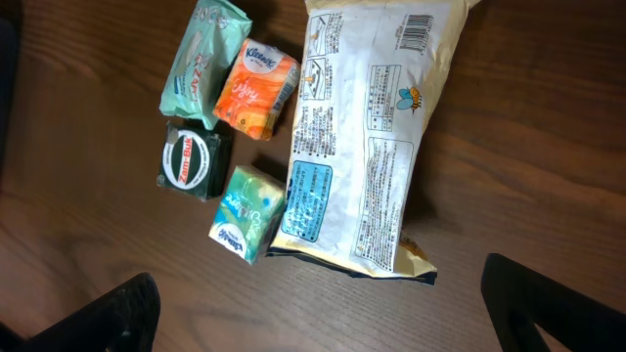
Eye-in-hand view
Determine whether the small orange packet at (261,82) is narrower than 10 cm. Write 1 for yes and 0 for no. 1
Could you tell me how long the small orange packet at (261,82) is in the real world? I'd guess 7.4 cm.
